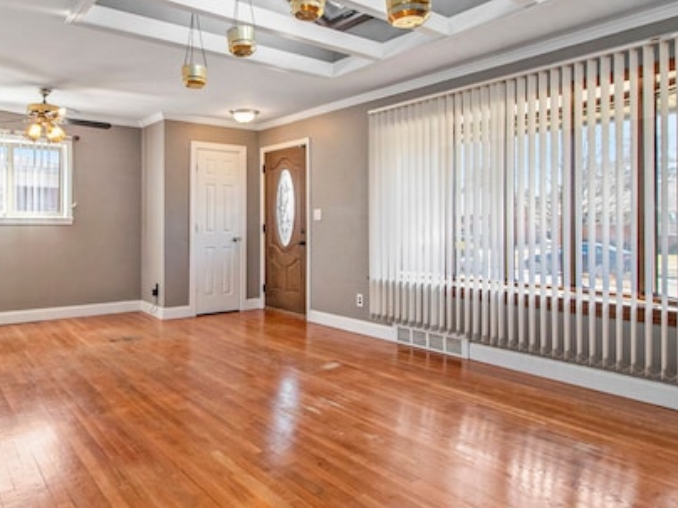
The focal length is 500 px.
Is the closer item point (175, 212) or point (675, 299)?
point (675, 299)

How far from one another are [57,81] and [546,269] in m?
4.87

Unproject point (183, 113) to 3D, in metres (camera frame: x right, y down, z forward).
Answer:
(-2.03, -1.83, 6.26)

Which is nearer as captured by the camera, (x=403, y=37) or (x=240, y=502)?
(x=240, y=502)

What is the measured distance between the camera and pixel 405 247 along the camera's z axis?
5.25 meters

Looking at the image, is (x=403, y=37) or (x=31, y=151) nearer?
(x=403, y=37)

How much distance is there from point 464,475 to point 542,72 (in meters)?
3.12

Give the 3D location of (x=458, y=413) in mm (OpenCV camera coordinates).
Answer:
(763, 1042, 3464)

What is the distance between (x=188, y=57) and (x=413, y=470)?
3.49 meters

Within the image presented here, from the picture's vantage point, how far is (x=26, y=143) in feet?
19.0

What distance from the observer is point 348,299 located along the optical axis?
5998mm

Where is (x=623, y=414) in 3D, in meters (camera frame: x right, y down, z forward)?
(1.80, 1.03, 3.54)

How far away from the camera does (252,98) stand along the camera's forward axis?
5651 millimetres

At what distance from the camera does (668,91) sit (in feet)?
11.8

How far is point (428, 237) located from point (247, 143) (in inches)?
134

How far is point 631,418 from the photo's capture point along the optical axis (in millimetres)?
3491

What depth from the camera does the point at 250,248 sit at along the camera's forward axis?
23.8ft

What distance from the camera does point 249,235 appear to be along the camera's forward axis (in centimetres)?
723

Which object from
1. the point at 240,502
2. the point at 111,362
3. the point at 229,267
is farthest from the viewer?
the point at 229,267

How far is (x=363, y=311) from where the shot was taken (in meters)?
5.81

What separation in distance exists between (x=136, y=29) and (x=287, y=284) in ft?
13.3

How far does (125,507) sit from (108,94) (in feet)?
15.1

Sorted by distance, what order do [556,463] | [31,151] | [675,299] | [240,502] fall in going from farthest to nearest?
[31,151] → [675,299] → [556,463] → [240,502]
